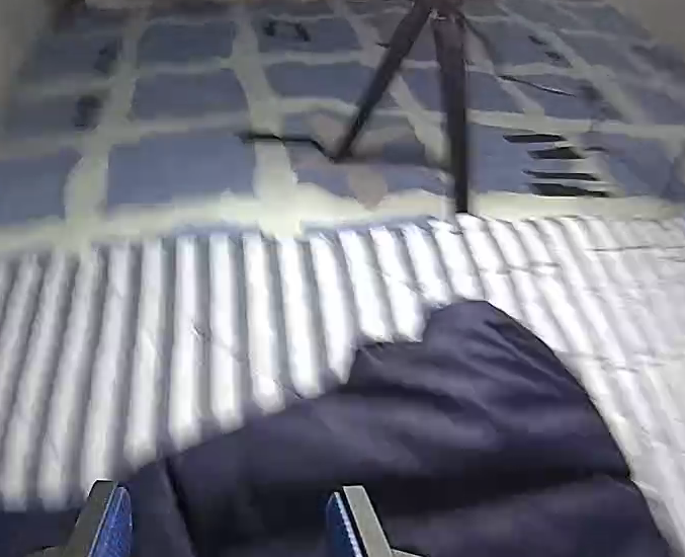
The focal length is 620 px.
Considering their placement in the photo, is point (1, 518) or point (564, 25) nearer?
point (1, 518)

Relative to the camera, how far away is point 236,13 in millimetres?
799

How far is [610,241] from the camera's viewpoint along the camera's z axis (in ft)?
1.415

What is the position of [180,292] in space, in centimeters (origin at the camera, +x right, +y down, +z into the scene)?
(-9.7, 0.8, 36.9)

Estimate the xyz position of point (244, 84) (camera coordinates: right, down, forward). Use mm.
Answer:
(-93, -198, 613)

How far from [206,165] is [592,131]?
0.374 m

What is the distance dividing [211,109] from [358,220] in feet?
0.715

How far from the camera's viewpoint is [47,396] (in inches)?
11.78

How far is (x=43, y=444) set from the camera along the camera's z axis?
0.903 feet

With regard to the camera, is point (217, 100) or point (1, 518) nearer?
point (1, 518)

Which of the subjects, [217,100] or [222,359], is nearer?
[222,359]

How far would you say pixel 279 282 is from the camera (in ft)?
1.253

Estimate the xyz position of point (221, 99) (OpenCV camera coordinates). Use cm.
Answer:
(-11.1, -17.4, 58.4)

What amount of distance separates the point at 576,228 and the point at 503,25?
1.645 feet

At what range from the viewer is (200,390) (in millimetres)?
313

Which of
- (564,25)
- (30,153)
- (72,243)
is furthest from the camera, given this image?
(564,25)

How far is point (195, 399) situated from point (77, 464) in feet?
0.226

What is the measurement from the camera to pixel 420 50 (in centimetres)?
72.4

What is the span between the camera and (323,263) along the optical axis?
0.397 metres

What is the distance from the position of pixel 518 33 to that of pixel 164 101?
0.502 metres

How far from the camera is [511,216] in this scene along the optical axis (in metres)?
0.456

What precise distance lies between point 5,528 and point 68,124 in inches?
16.87

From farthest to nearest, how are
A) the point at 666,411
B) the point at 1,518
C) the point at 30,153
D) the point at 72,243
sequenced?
the point at 30,153, the point at 72,243, the point at 666,411, the point at 1,518
